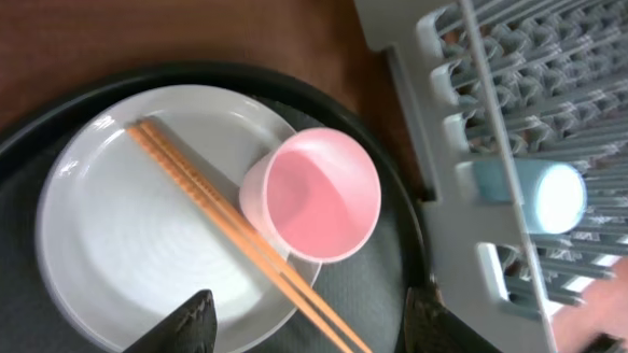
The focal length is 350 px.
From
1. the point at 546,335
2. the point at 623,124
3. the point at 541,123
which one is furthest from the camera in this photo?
the point at 623,124

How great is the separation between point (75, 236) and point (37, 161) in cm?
5.2

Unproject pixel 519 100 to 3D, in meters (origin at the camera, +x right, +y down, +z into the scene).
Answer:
(0.234, -0.086, 0.397)

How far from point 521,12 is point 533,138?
140 mm

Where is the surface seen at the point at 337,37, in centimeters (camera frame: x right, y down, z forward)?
(2.2, -12.8, 32.3)

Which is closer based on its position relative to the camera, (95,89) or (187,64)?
(95,89)

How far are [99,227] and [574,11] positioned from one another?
58.6 centimetres

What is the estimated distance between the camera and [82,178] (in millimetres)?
217

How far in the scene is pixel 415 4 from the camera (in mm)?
278

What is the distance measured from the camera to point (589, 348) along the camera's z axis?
458mm

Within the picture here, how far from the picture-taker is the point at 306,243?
8.17 inches

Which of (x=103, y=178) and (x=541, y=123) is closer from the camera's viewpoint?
(x=103, y=178)

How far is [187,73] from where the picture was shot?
0.243m

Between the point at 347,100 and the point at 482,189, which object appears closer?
the point at 482,189

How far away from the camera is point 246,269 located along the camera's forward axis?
265mm

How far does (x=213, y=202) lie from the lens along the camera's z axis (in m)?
0.248

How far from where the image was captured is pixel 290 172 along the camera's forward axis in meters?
0.238

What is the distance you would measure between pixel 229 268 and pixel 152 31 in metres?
0.183

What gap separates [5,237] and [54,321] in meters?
0.059

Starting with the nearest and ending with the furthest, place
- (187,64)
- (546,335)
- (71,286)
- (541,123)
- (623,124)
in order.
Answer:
(71,286) < (187,64) < (546,335) < (541,123) < (623,124)

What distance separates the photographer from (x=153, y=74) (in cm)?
23.3

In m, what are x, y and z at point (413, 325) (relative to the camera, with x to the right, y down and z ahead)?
(0.025, 0.038, 0.087)

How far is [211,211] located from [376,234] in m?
0.152
